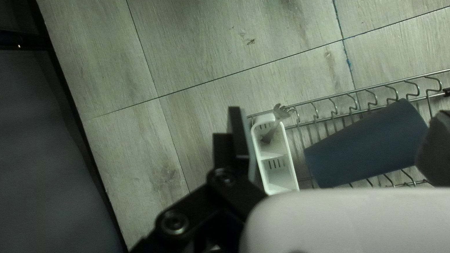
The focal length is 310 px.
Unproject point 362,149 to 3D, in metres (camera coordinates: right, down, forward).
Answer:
(0.184, 0.030, 0.432)

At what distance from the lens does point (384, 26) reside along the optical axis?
18.53 inches

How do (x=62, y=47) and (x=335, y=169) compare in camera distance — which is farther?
(x=62, y=47)

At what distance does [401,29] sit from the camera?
0.47m

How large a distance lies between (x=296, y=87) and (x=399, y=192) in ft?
1.42

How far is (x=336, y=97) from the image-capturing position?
1.634 feet

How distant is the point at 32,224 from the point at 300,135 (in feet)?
1.44

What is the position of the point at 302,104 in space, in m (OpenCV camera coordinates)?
(0.123, -0.035, 0.507)

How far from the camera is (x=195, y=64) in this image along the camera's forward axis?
1.699ft

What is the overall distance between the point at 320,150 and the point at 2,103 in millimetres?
498

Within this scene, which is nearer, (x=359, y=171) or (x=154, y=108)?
(x=359, y=171)

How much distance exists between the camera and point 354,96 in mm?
494

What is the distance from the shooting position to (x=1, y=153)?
0.45 m

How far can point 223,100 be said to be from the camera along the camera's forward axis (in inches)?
20.58

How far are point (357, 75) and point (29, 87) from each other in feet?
1.80

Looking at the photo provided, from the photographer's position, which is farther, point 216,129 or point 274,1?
point 216,129

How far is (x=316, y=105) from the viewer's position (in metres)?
0.51
